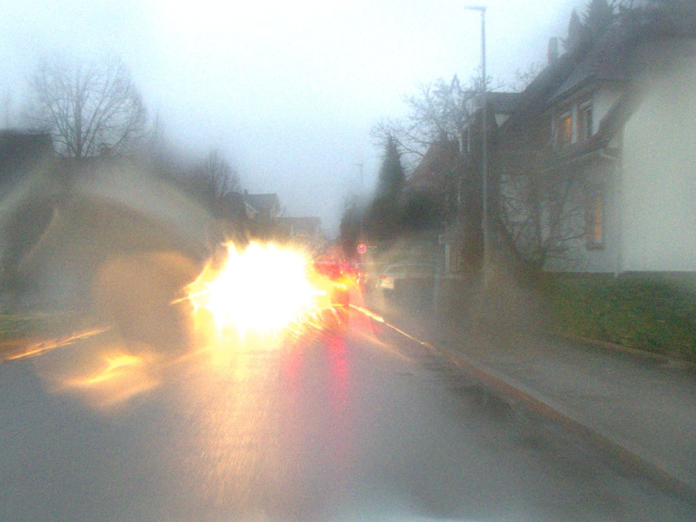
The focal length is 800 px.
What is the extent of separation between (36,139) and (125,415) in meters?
23.9

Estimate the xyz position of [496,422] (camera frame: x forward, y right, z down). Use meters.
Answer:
(8.10, 1.49, 1.55)

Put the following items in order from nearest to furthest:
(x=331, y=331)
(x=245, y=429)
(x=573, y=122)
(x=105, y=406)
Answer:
(x=245, y=429), (x=105, y=406), (x=331, y=331), (x=573, y=122)

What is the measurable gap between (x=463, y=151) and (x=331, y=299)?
22.1 feet

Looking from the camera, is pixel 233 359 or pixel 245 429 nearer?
pixel 245 429

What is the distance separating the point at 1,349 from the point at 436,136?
597 inches

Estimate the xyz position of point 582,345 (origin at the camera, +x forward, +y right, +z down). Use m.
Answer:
(14.83, 4.31, 1.48)

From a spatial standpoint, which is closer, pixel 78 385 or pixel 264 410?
pixel 264 410

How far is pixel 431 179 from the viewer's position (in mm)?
24210

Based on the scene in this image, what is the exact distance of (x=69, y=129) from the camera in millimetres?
29704

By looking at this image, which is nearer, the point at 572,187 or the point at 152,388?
the point at 152,388

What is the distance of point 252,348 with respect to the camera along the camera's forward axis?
14780 mm

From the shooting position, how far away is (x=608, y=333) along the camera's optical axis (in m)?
14.0

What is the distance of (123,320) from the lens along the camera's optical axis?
2246 cm

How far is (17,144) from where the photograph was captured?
2902cm

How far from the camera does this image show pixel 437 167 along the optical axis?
78.2 ft

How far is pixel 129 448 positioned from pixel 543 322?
1218 cm

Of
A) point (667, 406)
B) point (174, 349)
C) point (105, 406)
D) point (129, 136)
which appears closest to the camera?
point (667, 406)

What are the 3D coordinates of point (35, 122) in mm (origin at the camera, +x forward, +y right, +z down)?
(29322, -11587, -4894)

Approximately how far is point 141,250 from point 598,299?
182 ft

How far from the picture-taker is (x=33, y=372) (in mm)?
11784

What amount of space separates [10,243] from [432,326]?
3178 cm

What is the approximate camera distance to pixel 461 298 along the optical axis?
83.3 feet
